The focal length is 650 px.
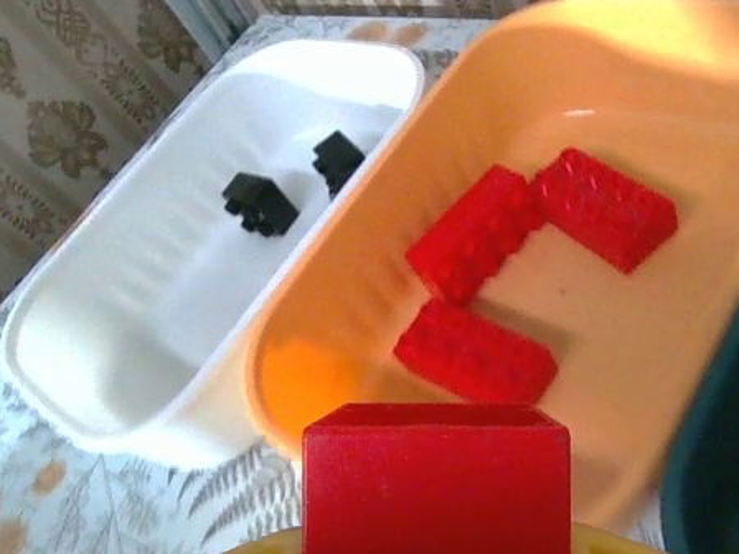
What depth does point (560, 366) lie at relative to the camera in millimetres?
261

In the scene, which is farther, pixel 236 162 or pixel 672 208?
pixel 236 162

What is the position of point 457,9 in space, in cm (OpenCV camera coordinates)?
(6.5, -19.4, 47.5)

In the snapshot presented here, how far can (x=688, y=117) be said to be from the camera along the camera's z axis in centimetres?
29.8

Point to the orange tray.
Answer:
[668,317]

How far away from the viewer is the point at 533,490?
72mm

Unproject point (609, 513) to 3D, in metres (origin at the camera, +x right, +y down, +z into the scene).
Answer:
(0.063, 0.062, 0.161)

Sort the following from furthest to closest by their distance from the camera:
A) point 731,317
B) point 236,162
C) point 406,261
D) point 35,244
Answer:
point 35,244 → point 236,162 → point 406,261 → point 731,317

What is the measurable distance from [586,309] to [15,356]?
279 millimetres

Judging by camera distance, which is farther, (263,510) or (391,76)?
(391,76)

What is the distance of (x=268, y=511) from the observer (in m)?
0.29

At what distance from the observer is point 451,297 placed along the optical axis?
11.64 inches

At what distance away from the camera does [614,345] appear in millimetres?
255

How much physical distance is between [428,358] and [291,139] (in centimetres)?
22.6

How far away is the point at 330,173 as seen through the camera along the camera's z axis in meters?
0.36

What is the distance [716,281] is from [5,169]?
21.40 inches

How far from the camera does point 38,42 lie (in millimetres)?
555

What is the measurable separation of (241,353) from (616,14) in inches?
8.81
